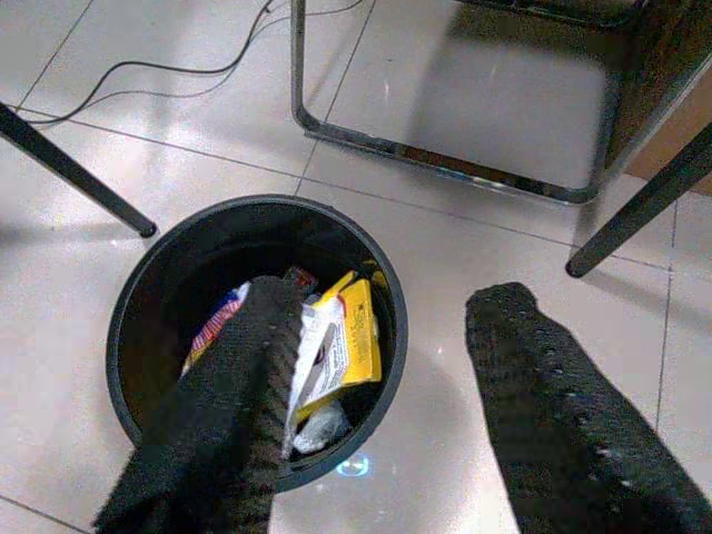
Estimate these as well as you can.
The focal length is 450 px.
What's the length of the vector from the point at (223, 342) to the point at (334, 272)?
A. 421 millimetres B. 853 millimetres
A.
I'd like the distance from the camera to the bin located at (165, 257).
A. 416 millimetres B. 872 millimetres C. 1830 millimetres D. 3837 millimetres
A.
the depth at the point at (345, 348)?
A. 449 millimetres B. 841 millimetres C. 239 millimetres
A.
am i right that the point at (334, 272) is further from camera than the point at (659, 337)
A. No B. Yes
A.
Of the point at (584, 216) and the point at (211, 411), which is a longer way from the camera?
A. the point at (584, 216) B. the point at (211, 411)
A.
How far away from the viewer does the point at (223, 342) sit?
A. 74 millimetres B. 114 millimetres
A.
